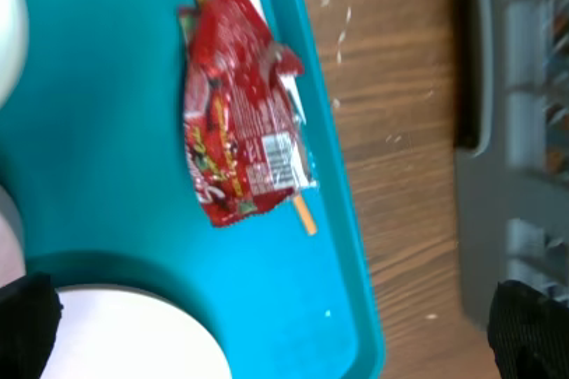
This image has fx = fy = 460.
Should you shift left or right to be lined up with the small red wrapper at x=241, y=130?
Left
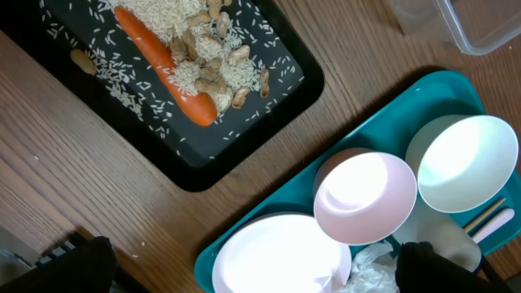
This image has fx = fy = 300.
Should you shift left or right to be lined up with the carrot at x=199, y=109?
Left
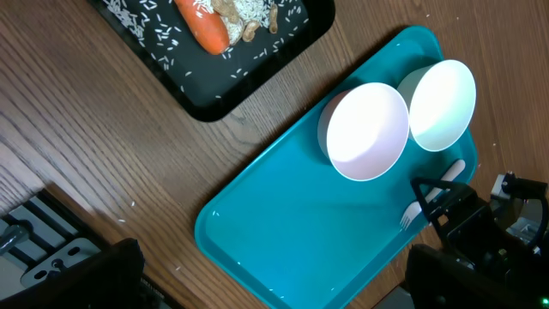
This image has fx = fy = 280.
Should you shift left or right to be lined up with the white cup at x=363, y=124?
Right
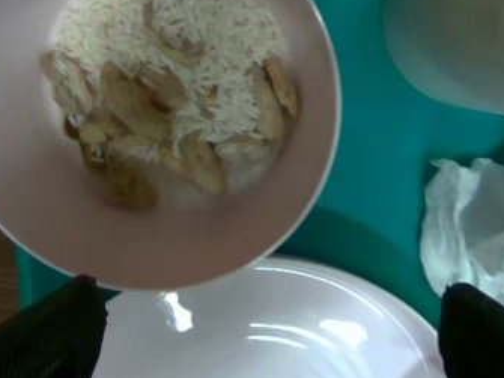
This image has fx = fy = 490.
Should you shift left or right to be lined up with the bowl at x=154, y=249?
Left
